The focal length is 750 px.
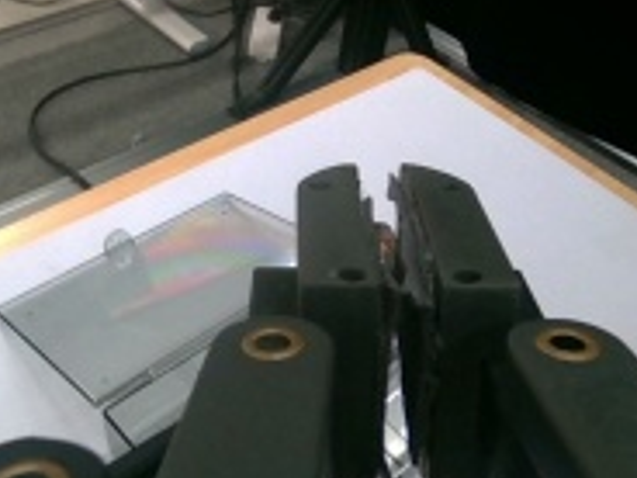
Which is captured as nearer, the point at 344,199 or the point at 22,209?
the point at 344,199

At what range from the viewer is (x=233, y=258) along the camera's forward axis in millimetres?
509

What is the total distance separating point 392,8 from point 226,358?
167.8 cm

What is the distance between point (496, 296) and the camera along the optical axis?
8.3 cm

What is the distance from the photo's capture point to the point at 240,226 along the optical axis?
53.0 cm

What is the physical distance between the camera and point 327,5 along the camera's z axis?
1637 mm

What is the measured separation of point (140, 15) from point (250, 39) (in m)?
0.29

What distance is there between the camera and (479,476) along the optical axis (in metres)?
0.09

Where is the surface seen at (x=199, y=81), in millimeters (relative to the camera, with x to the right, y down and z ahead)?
(-280, -371, 1778)

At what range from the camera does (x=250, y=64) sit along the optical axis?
185.2 centimetres

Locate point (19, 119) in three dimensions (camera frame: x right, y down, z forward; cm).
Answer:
(-63.2, -25.3, 159.8)

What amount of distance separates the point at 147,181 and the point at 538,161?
328 mm

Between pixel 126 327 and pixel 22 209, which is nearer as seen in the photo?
pixel 126 327

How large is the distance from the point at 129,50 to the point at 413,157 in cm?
138.1

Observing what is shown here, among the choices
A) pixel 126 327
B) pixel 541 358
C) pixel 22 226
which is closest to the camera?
pixel 541 358

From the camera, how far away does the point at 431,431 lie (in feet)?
0.29

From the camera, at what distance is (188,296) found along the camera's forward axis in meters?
0.48

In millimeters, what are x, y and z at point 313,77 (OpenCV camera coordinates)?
(-12, -392, 1841)

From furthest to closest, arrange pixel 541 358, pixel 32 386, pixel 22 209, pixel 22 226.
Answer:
1. pixel 22 209
2. pixel 22 226
3. pixel 32 386
4. pixel 541 358

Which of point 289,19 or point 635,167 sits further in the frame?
point 289,19

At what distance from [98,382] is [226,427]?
353 millimetres

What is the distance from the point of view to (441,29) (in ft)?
5.50

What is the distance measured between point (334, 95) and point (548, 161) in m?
0.20
